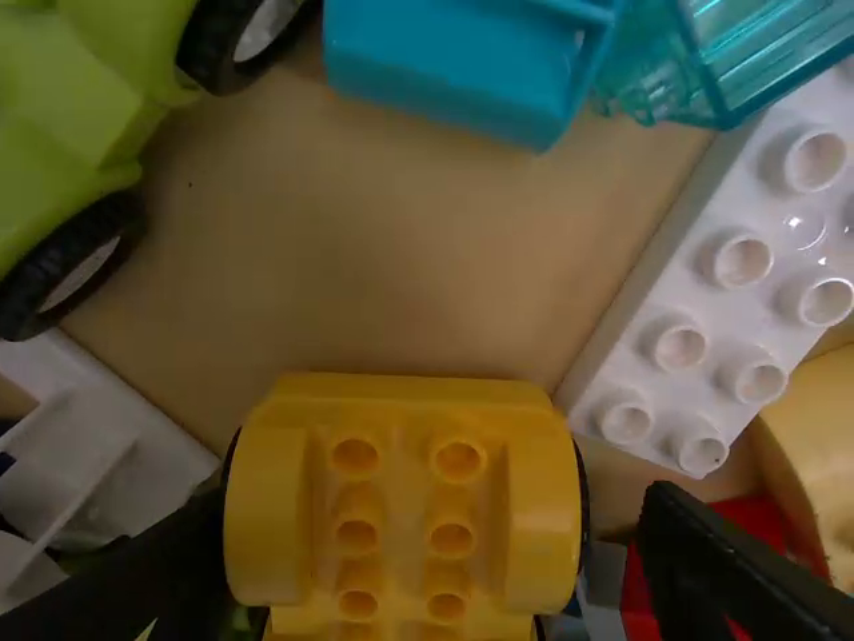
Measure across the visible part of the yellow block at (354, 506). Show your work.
Physical size ≈ 5.1 cm
Edges: (224, 506), (581, 506)
Size in the image = 581 - 224 = 357 px
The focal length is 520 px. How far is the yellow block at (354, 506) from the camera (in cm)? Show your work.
Distance = focal length · physical size / size in the image = 520 · 5.1 / 357 = 7.4 cm
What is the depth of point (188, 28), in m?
0.059
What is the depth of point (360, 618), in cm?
8.3
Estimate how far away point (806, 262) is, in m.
0.084
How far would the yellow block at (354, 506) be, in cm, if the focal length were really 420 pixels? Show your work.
Distance = focal length · physical size / size in the image = 420 · 5.1 / 357 = 6.0 cm
